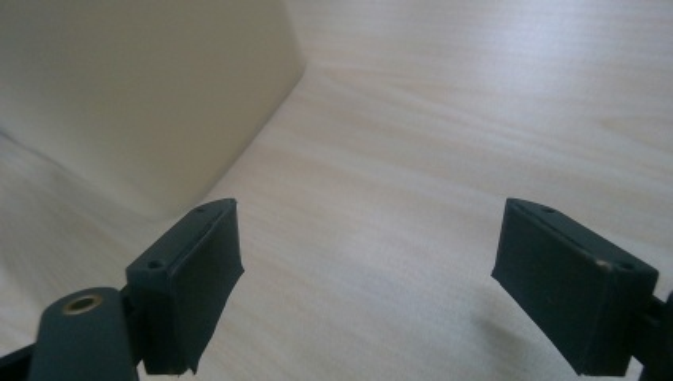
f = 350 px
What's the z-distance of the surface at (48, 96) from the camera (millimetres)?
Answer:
115mm
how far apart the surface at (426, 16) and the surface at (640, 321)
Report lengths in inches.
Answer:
8in
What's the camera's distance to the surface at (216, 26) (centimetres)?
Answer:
15cm
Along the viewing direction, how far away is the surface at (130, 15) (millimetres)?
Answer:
122mm
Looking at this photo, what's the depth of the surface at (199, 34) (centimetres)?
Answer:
15cm
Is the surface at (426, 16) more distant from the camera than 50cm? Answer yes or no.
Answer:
No
